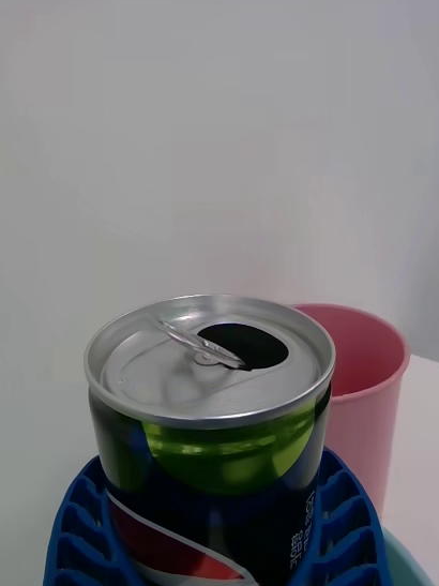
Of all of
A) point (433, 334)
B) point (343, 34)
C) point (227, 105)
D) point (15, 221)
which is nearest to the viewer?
point (15, 221)

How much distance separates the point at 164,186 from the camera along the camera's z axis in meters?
0.331

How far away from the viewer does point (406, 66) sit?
0.555 metres

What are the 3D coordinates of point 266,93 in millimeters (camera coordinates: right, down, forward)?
(42, -180, 388)

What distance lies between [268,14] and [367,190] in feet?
0.858

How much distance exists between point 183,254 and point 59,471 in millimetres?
198

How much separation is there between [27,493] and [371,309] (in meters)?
0.524

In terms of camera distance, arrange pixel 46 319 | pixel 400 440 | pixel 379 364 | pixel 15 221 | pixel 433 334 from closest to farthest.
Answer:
pixel 15 221 → pixel 46 319 → pixel 379 364 → pixel 400 440 → pixel 433 334

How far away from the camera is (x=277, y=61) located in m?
0.389

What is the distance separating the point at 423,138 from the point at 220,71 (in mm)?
428

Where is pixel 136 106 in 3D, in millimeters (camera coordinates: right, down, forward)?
(-58, -130, 301)

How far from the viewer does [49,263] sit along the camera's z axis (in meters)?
0.279

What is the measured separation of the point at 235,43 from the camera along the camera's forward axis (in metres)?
0.351

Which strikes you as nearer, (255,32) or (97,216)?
(97,216)

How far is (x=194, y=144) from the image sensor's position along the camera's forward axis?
13.52 inches

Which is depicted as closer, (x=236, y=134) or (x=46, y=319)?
(x=46, y=319)

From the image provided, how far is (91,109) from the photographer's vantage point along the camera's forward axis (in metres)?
0.278

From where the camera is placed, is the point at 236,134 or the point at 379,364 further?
the point at 379,364

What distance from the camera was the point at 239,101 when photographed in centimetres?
36.7

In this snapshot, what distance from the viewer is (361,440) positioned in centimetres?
33.3

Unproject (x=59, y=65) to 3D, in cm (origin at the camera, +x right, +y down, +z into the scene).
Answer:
(-9.7, -13.7, 25.9)

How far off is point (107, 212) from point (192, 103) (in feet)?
0.367

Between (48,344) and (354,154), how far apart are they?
1.359 feet
